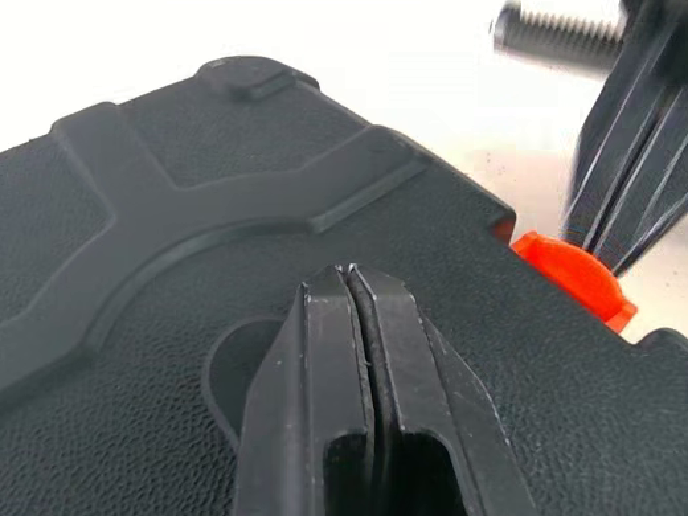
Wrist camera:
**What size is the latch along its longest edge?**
2.9 cm.

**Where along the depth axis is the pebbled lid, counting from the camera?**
10.1 cm.

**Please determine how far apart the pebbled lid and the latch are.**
10.6 cm.

